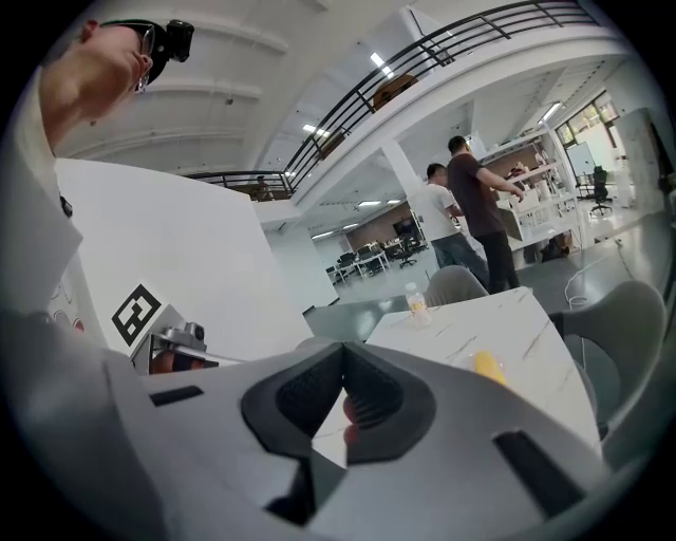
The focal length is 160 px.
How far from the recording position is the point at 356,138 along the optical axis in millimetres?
2029

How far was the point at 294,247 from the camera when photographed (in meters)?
4.468

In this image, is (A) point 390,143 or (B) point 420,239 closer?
(A) point 390,143

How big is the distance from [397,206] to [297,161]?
11.217 feet

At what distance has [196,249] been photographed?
823mm

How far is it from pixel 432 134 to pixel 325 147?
6.907 ft

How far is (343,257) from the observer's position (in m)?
5.251

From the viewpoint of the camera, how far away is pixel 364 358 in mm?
83

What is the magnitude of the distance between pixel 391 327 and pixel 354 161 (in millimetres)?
2536

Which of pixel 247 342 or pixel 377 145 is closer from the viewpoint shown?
pixel 247 342

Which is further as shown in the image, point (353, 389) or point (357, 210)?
point (357, 210)

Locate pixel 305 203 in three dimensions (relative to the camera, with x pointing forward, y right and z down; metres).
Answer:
(3.241, -0.762, -1.381)

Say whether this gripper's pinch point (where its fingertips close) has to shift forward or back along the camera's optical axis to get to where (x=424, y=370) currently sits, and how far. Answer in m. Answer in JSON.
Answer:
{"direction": "back", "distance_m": 0.043}

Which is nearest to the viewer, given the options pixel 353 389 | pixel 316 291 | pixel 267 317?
pixel 353 389

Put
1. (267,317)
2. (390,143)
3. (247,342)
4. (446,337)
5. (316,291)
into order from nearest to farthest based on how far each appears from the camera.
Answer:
(446,337) → (247,342) → (267,317) → (390,143) → (316,291)

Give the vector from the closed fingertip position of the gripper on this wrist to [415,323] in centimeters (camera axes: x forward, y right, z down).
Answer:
(48.3, 30.4, 17.1)

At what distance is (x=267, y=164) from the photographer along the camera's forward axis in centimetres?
441.1

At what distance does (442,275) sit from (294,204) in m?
3.322

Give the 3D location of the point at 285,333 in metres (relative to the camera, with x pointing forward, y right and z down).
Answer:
(1.115, -0.417, 0.491)

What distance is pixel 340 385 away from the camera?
98 millimetres

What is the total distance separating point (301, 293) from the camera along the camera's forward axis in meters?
4.285

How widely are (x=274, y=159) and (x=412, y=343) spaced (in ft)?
19.215

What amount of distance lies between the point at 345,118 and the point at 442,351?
3438 millimetres

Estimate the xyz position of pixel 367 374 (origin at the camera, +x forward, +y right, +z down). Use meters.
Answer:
(0.080, 0.014, 0.060)

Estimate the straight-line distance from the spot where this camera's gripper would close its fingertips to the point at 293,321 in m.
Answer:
1.229

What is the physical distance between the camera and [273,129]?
3086mm

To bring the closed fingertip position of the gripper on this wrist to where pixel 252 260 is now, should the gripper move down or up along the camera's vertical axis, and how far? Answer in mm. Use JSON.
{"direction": "up", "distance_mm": 111}
